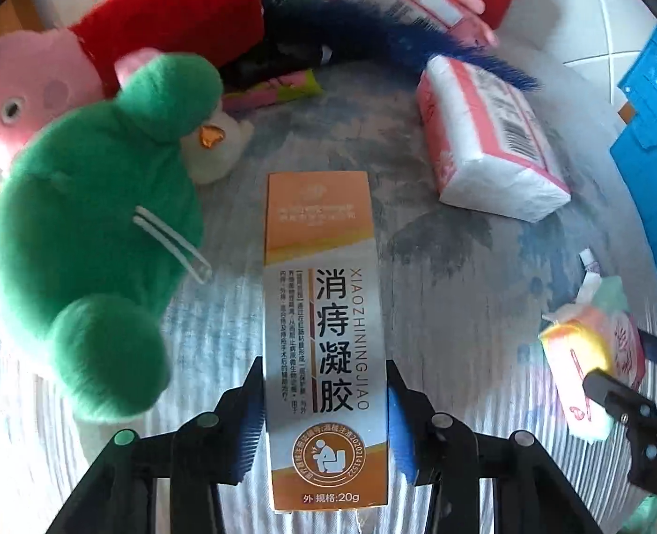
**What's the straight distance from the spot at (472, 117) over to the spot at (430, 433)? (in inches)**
Roughly 7.5 inches

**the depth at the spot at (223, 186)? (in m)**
Roughly 0.184 metres

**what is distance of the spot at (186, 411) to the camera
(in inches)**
Roughly 5.2 inches

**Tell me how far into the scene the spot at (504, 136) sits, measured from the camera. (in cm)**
Roughly 15.9 centimetres

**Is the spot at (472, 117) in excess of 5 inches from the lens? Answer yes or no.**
Yes

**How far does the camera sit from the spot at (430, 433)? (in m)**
Roughly 0.065 metres

